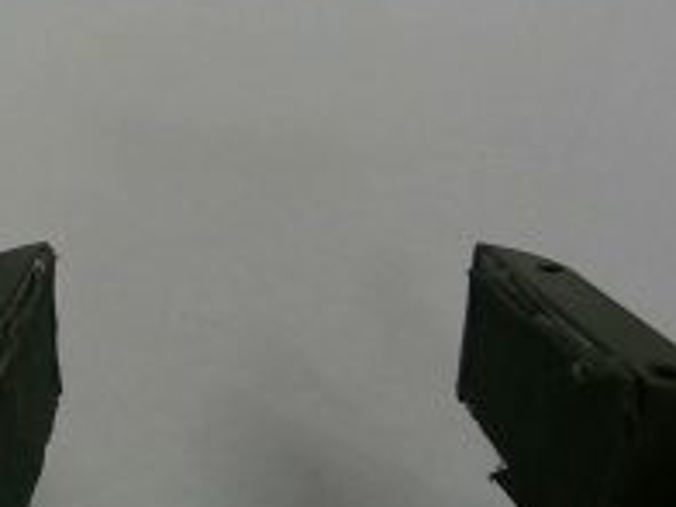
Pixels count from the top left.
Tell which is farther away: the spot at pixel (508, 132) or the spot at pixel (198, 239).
The spot at pixel (508, 132) is the more distant one.
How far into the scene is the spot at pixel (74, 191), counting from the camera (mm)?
Approximately 158mm.
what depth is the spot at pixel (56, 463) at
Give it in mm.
Somewhere near 129mm.
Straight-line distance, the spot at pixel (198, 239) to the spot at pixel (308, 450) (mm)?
Estimated: 50mm.
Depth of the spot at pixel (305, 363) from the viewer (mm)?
It's about 148mm away.
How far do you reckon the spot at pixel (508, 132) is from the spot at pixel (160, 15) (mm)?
92mm or so.
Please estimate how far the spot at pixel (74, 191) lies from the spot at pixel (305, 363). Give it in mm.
Close to 63mm.
